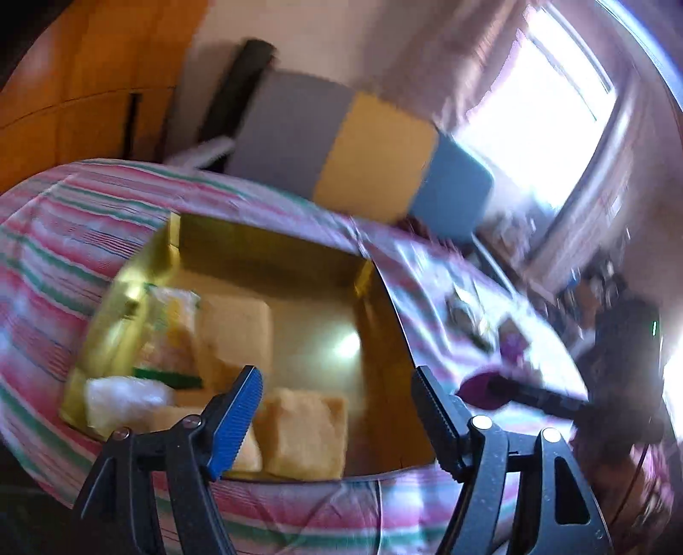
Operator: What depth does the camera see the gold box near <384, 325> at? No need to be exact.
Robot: approximately 29 cm
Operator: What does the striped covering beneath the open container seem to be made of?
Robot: It seems to be made of fabric.
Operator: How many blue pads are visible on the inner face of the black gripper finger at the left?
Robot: There is one blue pad visible on that finger.
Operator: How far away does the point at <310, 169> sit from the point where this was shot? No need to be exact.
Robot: approximately 92 cm
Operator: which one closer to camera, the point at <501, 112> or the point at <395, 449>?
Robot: the point at <395, 449>
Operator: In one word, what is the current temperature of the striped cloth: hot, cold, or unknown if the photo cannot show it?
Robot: Unknown
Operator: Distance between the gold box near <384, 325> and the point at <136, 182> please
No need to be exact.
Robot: approximately 53 cm
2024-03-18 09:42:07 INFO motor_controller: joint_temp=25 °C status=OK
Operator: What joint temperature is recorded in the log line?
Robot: 25 °C
